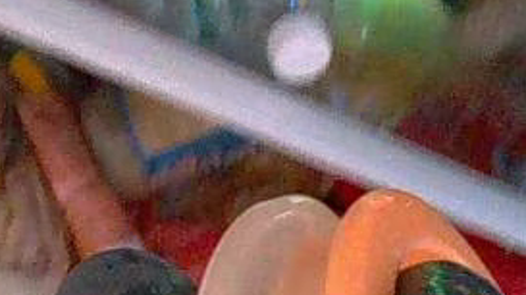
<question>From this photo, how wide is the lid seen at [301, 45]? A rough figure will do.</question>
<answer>Approx. 3cm.</answer>
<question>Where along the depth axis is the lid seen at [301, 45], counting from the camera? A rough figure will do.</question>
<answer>Approx. 37cm.</answer>
